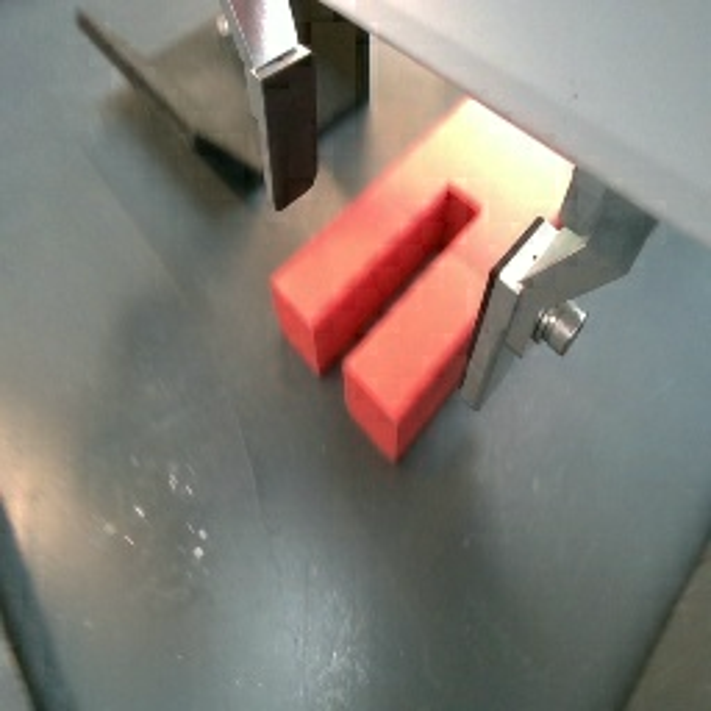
What depth would a depth sensor at the camera report for pixel column 315, row 670?
0.125 meters
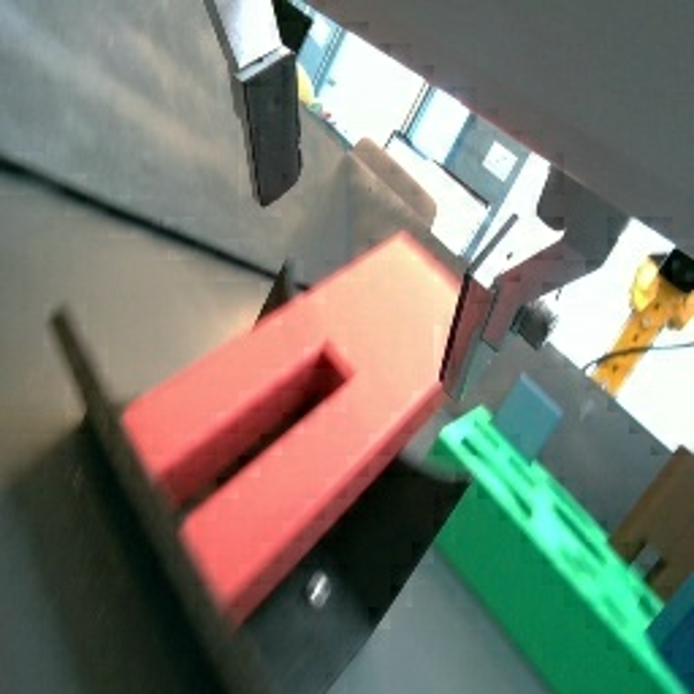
What depth would a depth sensor at the camera report for pixel column 180, row 104?
0.389 meters
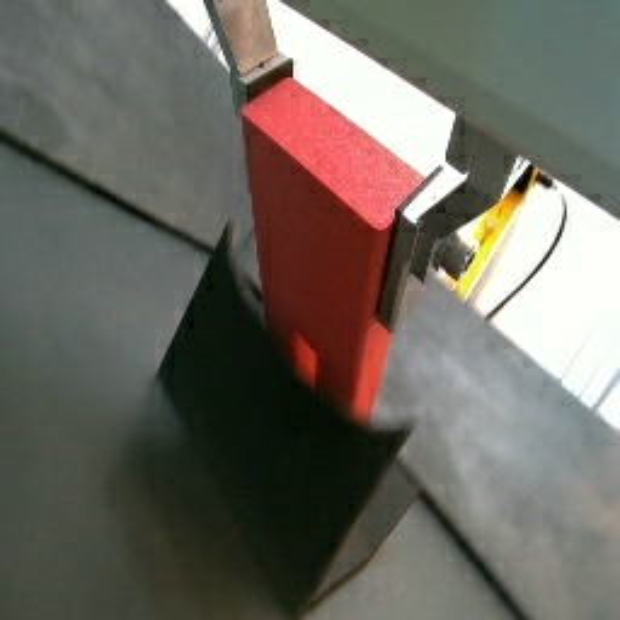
What depth would a depth sensor at the camera report for pixel column 333, row 257?
0.123 meters
